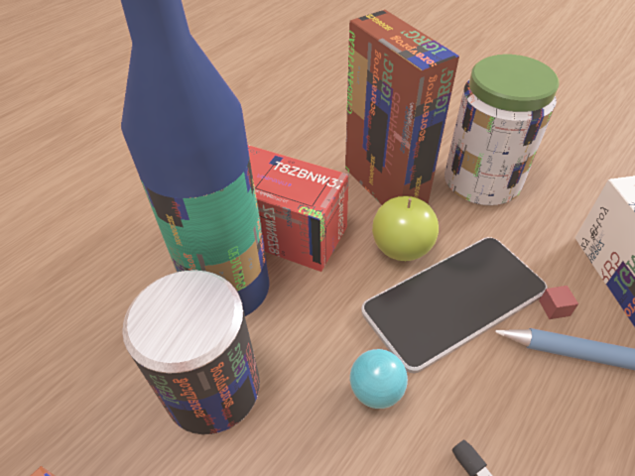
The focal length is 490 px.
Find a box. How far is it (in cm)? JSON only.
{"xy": [396, 106], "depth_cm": 42.1}
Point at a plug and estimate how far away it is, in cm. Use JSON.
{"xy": [470, 459], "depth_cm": 33.9}
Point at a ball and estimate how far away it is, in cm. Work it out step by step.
Pixel: (378, 379)
Edge pixels: (379, 349), (379, 408)
Span in pixels = 408 - 349 = 59 px
Real span ~ 4.1 cm
Depth = focal length * real span / span in pixels = 490 * 4.1 / 59 = 34.1 cm
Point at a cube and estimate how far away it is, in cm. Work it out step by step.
Pixel: (558, 302)
Edge pixels: (550, 287), (566, 316)
Span in pixels = sqrt((566 - 550)**2 + (316 - 287)**2) = 33 px
Real span ~ 2.7 cm
Depth = focal length * real span / span in pixels = 490 * 2.7 / 33 = 40.1 cm
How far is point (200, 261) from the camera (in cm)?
36.5
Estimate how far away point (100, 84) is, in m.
0.682
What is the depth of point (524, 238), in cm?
48.5
